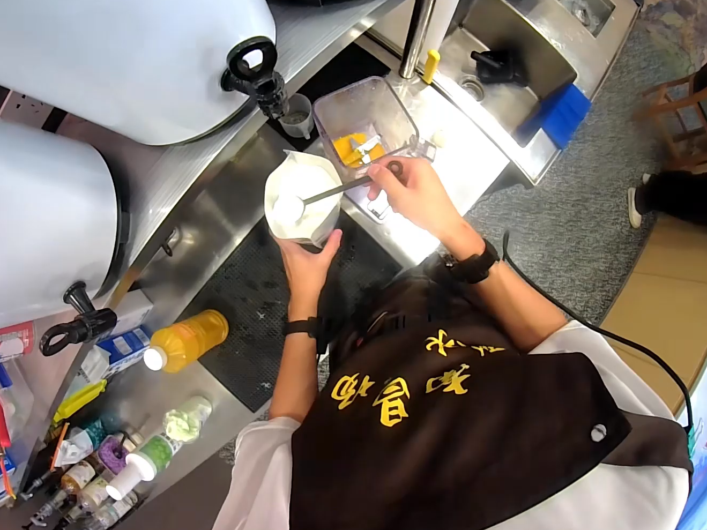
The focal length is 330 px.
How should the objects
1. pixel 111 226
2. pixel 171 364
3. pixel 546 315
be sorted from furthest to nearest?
pixel 171 364 → pixel 546 315 → pixel 111 226

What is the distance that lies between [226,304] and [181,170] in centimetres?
43.8

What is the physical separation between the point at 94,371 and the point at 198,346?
28.5cm

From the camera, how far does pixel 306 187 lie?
519 mm

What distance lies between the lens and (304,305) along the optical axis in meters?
0.546

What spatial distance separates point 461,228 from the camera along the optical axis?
1.280ft

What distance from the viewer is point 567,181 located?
1429mm

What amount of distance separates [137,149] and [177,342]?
1.090ft

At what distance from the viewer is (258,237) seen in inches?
27.77

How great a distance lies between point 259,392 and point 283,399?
0.967 ft

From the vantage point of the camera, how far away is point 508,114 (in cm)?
96.3

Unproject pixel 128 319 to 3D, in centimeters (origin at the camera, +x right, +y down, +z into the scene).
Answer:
(-50.1, 12.6, 60.6)

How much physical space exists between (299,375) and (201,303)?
0.359 metres

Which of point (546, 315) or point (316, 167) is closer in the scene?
point (546, 315)

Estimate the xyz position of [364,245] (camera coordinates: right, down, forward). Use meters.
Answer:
(0.024, -0.041, 0.688)

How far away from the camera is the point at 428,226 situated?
0.393 m

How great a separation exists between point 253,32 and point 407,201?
261 mm

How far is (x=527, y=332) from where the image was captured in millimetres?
385

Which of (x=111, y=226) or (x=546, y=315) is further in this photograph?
(x=546, y=315)

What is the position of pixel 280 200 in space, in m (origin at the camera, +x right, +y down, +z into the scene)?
(-0.114, -0.102, 0.501)

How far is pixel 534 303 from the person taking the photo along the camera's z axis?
374 millimetres

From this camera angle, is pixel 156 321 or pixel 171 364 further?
pixel 156 321

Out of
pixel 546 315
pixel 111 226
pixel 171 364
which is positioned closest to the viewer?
pixel 111 226
